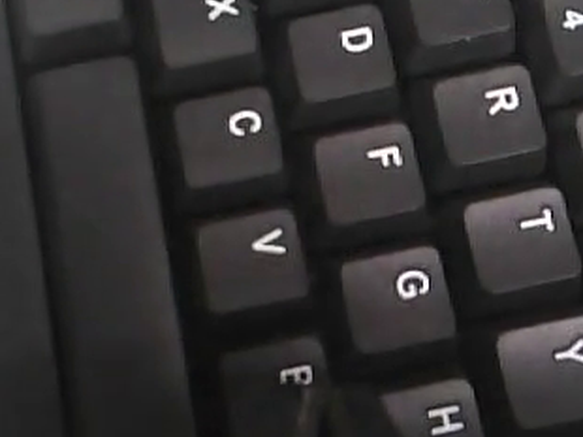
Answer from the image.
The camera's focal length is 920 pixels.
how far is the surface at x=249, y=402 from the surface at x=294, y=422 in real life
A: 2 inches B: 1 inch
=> B
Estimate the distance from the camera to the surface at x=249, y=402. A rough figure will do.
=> 5 inches
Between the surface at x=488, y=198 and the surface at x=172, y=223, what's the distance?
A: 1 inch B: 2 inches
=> B
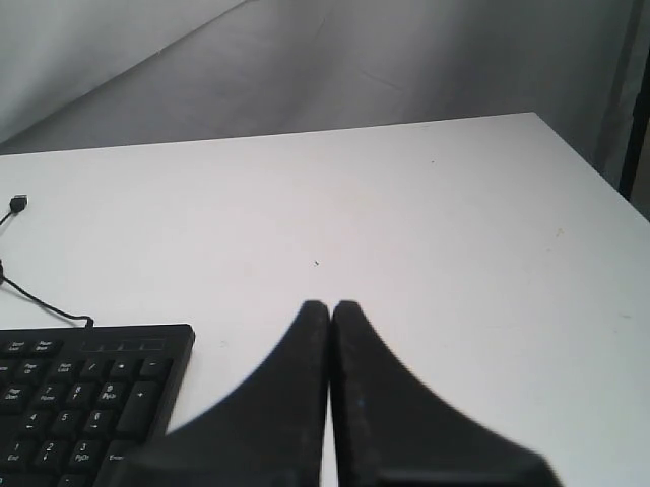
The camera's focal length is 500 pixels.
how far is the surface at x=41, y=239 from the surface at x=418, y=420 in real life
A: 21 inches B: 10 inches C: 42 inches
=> A
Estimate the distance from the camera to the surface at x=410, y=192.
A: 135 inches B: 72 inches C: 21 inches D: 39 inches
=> C
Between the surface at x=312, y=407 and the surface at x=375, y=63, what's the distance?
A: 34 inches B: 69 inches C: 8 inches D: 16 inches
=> A
